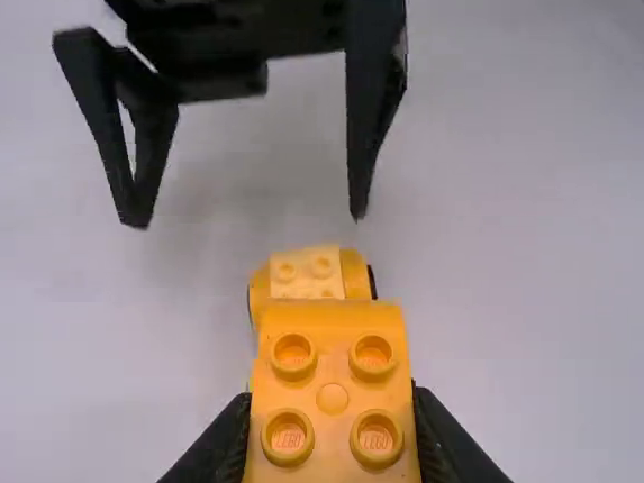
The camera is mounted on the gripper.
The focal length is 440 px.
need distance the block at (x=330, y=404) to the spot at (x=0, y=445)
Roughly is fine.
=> 21 centimetres
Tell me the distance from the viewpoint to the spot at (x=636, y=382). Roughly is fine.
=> 18 centimetres
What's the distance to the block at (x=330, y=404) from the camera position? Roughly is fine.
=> 8 centimetres
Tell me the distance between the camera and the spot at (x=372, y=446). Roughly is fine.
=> 8 centimetres
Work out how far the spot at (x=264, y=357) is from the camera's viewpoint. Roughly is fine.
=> 9 centimetres
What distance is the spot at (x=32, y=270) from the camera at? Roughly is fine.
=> 27 centimetres
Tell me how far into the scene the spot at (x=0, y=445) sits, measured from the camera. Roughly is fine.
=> 21 centimetres
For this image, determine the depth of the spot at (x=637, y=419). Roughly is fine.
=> 18 centimetres
